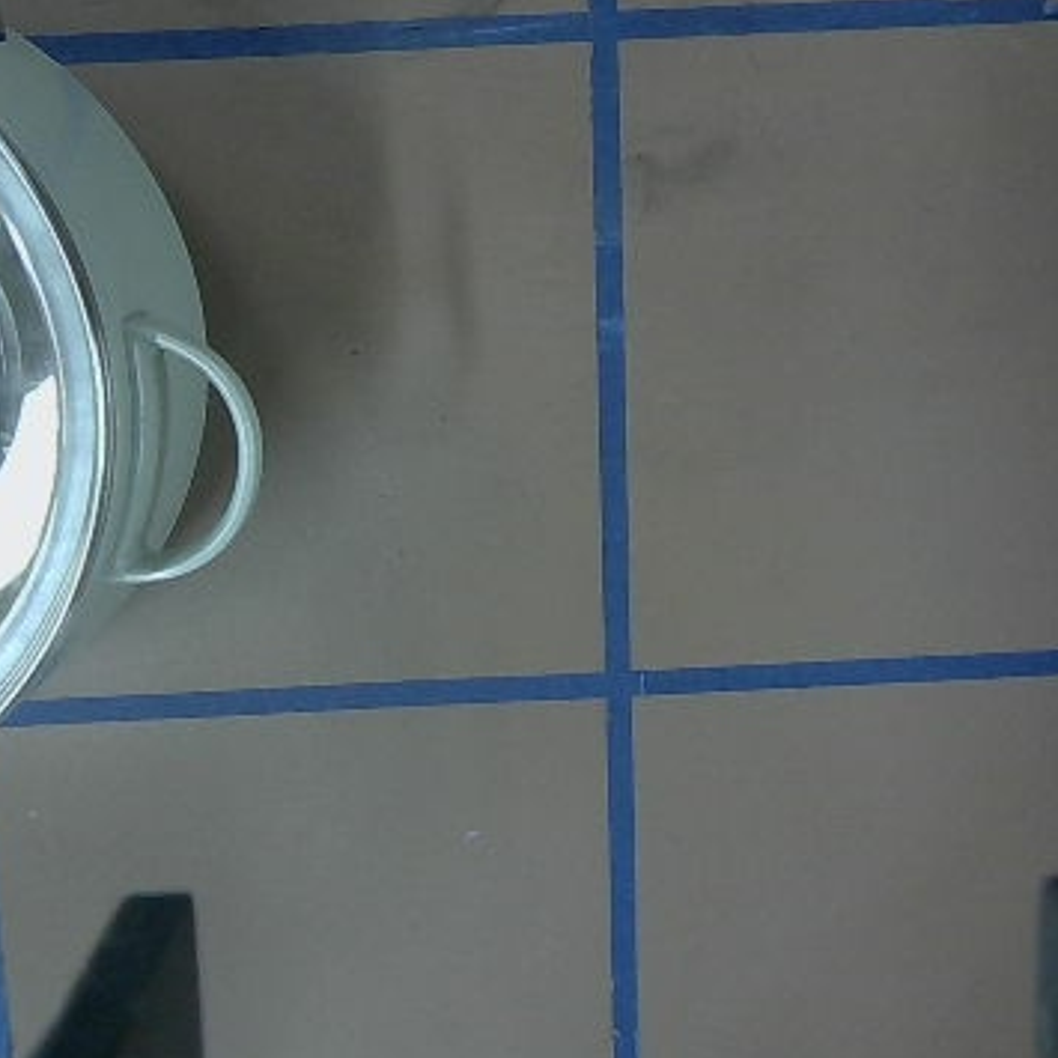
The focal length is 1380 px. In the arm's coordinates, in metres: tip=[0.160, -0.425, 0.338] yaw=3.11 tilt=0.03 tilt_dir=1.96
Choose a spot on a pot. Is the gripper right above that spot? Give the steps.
Pot: pixel (114, 284)
Spot straight below the gripper: (531, 454)
Offset right in the image ≈ -0.116 m
Offset up in the image ≈ 0.066 m
Image right, in the arm's axes = (cos(yaw), sin(yaw)) = (cos(3.11), sin(3.11)) = (-1.000, 0.032)
Image up, in the arm's axes = (-sin(yaw), cos(yaw)) = (-0.032, -1.000)
Move = offset right × image right + offset up × image up = -0.116 × (-1.000, 0.032) + 0.066 × (-0.032, -1.000) = (0.114, -0.070) m
Goal = tip + move = (0.160, -0.425) + (0.114, -0.070) = (0.274, -0.495) m
Length of the move = √(0.114² + (-0.070)²) = 0.134 m
Lined up (within 0.02 m)? 0.134 ≥ 0.02, so no
